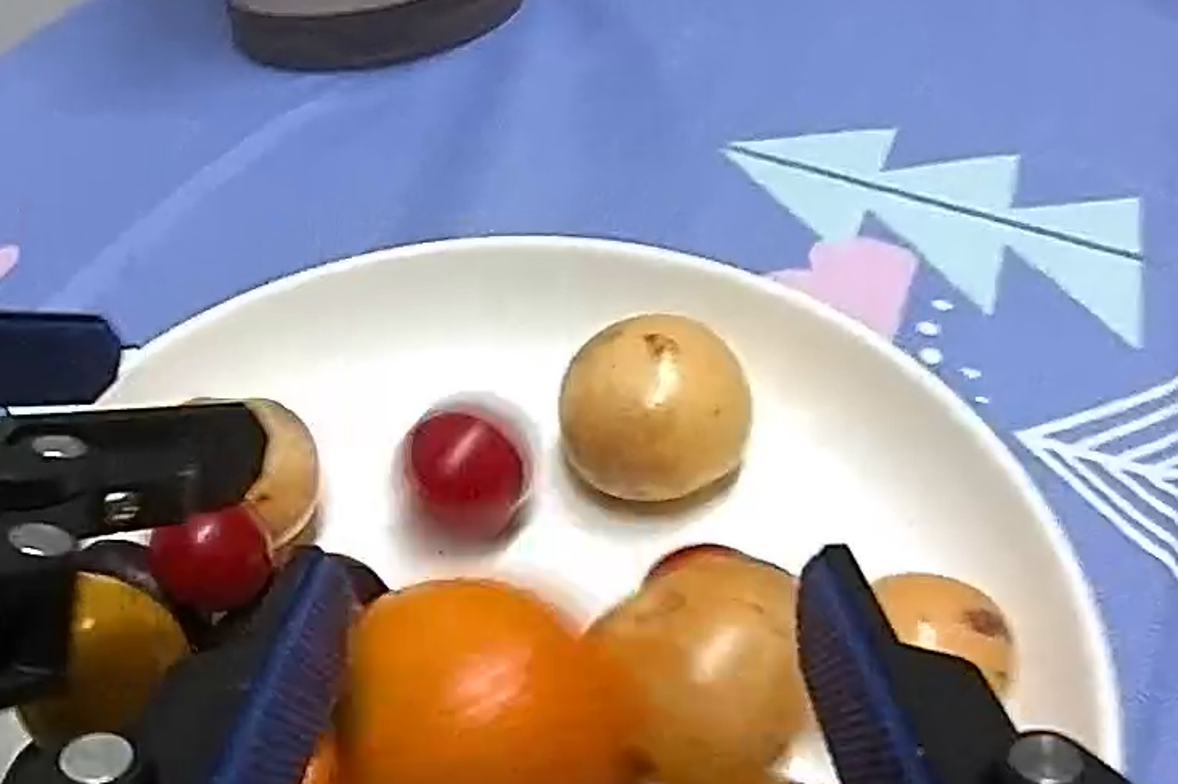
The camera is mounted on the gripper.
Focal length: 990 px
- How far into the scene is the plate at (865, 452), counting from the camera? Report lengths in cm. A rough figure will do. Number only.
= 23
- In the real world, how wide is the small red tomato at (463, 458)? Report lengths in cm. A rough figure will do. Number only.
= 3
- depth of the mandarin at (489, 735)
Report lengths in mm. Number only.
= 127
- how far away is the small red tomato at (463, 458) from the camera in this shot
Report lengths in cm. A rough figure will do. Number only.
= 22
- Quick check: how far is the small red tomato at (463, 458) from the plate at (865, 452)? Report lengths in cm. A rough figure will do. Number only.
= 10
